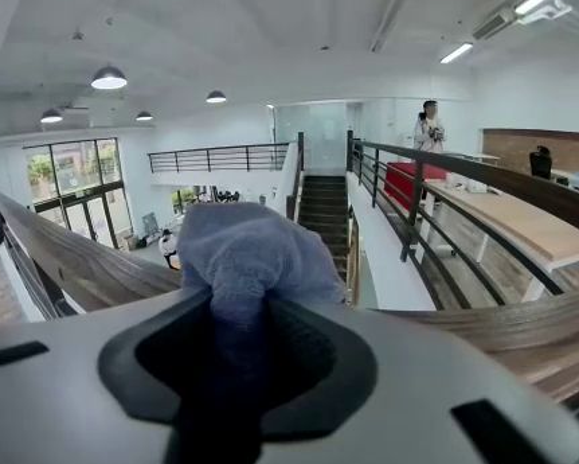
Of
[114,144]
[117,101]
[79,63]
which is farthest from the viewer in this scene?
[114,144]

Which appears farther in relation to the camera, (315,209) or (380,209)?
(315,209)

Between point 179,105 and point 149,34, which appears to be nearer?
point 149,34

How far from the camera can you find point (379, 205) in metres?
2.732

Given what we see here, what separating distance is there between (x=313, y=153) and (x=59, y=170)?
28.886 feet

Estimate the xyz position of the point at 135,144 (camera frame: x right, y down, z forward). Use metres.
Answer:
(-6.118, -3.353, 6.030)

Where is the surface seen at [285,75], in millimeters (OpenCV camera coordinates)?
(100, -4439, 4831)

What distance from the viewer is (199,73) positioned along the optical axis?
15.184 feet

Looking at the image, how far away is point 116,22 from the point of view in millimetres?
1414

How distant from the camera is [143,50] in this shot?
2.518m

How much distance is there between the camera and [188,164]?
22.194ft

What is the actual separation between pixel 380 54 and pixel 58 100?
9.159 metres

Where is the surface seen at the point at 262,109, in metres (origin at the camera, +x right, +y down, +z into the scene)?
(-0.707, -3.811, 5.580)

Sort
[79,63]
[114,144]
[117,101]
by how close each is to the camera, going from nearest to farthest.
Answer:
[79,63]
[117,101]
[114,144]

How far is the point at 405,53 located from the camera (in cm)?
402.5

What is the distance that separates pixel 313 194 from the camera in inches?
222.45

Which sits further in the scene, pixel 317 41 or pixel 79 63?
pixel 317 41

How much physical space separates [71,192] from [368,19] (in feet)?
31.347

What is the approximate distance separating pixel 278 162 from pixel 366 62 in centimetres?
396.0

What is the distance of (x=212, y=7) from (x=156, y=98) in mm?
4992

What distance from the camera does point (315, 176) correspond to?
19.638ft

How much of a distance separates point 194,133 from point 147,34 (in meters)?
4.265

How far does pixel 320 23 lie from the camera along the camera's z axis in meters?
3.065
